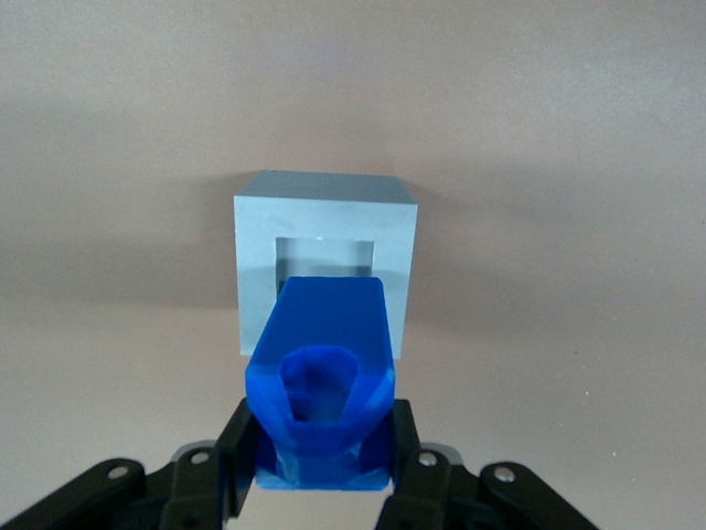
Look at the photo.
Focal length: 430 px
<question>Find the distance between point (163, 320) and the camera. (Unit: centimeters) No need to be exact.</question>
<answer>31 cm</answer>
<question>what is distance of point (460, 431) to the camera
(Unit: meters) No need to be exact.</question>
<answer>0.37 m</answer>
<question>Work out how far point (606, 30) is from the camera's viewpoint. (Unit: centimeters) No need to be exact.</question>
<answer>26 cm</answer>
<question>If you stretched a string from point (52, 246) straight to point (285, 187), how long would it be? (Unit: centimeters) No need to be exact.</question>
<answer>18 cm</answer>
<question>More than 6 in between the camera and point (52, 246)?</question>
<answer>yes</answer>
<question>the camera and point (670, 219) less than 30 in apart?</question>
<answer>yes</answer>
